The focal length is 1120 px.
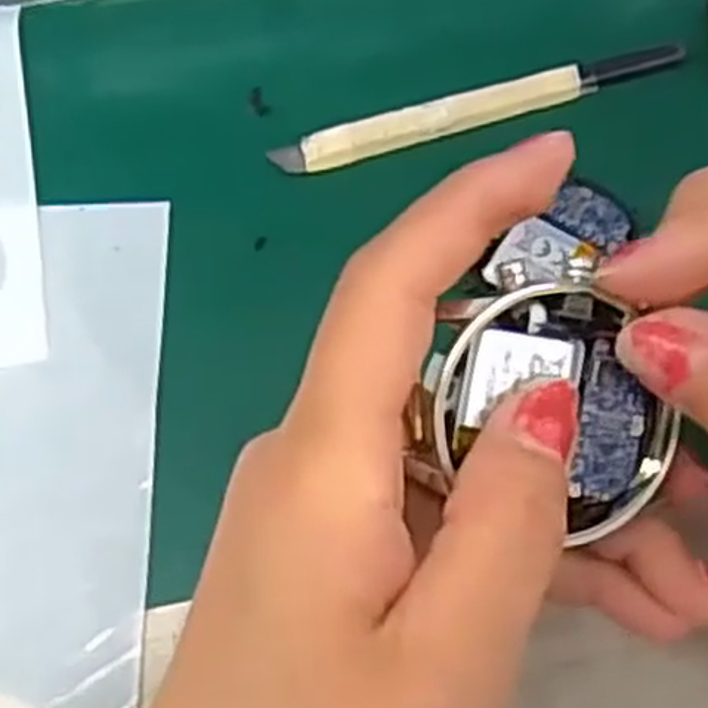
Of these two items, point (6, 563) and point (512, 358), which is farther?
point (6, 563)

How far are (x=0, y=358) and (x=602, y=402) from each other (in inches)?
6.22

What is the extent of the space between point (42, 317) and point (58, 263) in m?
0.015

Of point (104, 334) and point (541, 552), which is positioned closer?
point (541, 552)

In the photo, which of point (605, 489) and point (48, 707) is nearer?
point (605, 489)

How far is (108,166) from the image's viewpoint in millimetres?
299

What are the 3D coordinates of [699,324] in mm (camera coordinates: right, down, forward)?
(57, -5, 181)

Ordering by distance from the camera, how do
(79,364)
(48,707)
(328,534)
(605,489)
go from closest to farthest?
(328,534) → (605,489) → (48,707) → (79,364)

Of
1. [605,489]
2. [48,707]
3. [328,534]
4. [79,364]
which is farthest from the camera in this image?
[79,364]

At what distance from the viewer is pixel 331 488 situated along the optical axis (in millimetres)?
170

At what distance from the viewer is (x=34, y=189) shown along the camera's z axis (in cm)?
29.7

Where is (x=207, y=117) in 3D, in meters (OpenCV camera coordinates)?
(-0.040, -0.064, 0.305)

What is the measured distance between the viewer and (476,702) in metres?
0.170

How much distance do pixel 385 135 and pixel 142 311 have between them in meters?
0.077

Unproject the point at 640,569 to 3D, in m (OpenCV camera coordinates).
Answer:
(0.052, 0.039, 0.203)

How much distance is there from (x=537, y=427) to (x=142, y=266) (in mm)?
140

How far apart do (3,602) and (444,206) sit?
0.488 ft

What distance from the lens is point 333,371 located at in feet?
0.574

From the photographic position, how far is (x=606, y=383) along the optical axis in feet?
0.636

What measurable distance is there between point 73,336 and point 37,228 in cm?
3.2

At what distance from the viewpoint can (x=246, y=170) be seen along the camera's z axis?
0.975 feet

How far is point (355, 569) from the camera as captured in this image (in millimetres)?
170

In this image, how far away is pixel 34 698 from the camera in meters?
0.253
